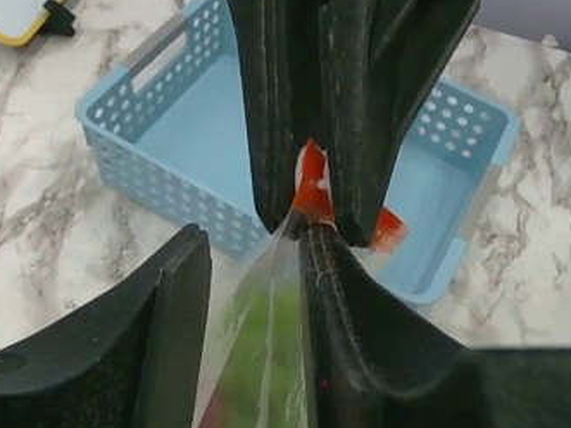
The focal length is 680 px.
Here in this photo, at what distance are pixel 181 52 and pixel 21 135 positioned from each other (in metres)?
0.16

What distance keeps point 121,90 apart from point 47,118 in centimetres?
10.4

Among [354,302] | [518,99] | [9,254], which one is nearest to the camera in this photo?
[354,302]

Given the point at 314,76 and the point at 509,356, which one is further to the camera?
the point at 314,76

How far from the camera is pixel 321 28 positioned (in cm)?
12.9

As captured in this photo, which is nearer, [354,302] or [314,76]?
[354,302]

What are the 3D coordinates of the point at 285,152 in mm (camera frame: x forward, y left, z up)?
(138, 0, 13)

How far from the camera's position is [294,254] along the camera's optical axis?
0.486ft

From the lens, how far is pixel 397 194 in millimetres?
589

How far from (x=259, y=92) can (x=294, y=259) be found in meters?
0.04

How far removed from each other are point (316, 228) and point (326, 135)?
0.064 feet

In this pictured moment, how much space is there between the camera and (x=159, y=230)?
54.2 centimetres

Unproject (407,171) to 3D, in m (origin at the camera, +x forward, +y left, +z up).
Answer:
(0.604, -0.109, 0.038)

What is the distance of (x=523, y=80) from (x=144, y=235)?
0.42 meters

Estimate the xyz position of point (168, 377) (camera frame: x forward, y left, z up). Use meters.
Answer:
(0.101, 0.017, -0.024)

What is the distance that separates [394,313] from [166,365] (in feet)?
0.11

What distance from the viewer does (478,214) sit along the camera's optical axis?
484 mm

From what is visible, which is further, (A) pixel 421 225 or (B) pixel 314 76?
(A) pixel 421 225

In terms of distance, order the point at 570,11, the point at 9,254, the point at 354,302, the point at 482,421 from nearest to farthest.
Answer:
1. the point at 482,421
2. the point at 354,302
3. the point at 9,254
4. the point at 570,11

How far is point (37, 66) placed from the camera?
0.62 metres

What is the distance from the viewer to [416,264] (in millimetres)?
549

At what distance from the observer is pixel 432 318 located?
20.79 inches

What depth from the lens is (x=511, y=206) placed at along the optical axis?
23.66 inches
